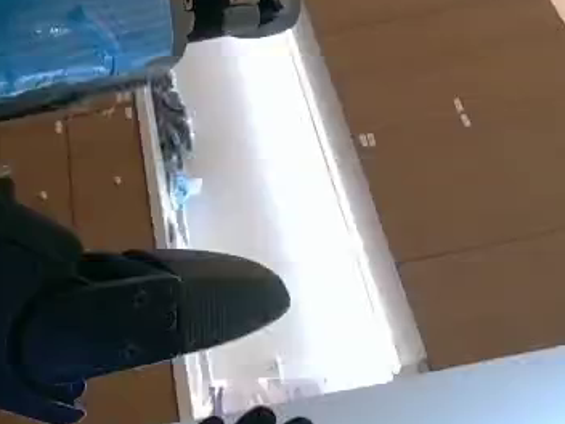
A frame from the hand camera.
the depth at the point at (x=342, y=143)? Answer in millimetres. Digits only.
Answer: 2322
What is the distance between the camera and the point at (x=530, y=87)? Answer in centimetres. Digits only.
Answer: 236.1
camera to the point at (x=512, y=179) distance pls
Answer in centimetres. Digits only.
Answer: 216.3
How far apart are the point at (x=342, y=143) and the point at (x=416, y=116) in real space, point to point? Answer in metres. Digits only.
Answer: 0.269
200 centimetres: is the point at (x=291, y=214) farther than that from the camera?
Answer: Yes
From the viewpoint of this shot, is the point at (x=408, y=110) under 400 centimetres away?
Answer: Yes
